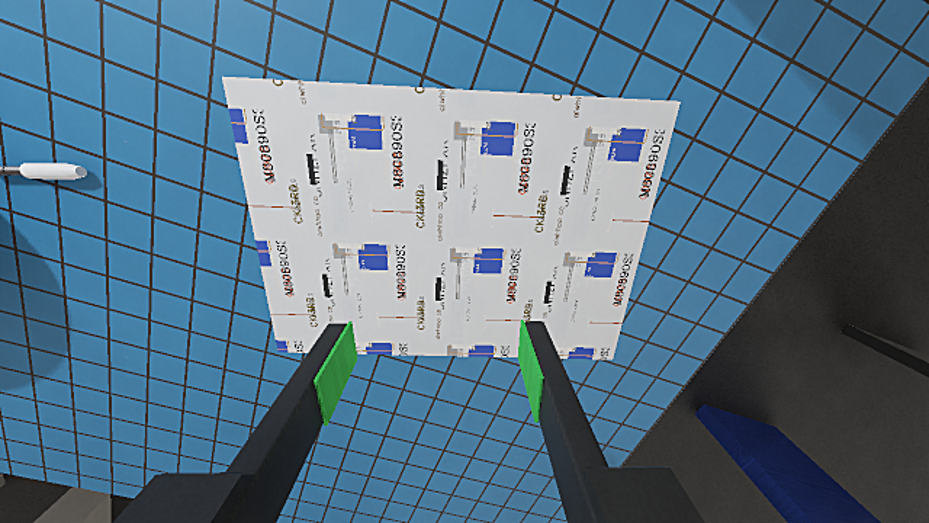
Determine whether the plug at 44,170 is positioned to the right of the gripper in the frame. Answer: No
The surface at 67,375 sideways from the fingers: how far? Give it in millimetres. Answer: Left by 338 mm
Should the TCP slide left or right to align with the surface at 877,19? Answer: Right
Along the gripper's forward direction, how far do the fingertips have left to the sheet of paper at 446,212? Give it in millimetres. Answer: 119 mm
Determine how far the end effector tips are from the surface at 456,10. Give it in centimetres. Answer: 19.2 cm
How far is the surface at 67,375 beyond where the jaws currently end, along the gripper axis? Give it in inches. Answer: 4.5 in
